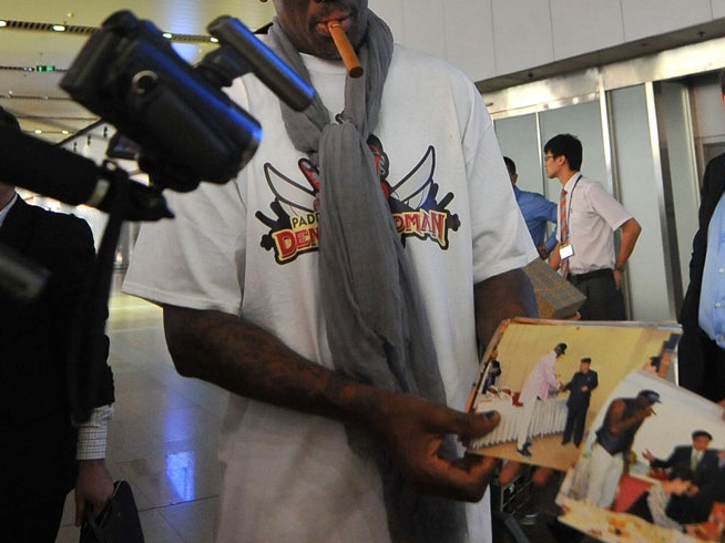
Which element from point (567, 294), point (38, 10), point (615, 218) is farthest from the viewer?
point (38, 10)

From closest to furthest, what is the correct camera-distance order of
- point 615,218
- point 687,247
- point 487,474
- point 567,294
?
point 487,474
point 567,294
point 615,218
point 687,247

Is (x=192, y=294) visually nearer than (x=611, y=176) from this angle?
Yes

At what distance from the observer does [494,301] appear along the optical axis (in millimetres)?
1377

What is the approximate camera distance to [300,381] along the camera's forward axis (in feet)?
3.60

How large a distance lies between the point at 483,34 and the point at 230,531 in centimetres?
832

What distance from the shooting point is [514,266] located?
1.40 meters

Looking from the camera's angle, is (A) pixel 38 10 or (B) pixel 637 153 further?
(A) pixel 38 10

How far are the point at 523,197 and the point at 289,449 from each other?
14.5 feet

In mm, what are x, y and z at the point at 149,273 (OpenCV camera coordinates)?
(-371, 3, 1175)

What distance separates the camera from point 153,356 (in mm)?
8341

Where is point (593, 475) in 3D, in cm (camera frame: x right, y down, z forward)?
(25, 23, 80)

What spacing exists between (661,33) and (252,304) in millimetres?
6969

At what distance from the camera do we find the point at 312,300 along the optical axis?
1199mm

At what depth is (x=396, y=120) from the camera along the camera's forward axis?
1326mm

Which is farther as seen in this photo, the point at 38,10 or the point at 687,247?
the point at 38,10

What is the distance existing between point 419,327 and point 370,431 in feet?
0.70

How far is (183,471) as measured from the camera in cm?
420

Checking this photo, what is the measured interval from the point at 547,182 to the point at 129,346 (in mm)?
5799

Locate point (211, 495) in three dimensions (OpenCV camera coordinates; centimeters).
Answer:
(-85, 127, 381)

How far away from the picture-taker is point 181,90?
1.76 feet

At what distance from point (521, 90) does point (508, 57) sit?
674 millimetres

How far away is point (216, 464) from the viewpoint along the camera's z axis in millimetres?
4224
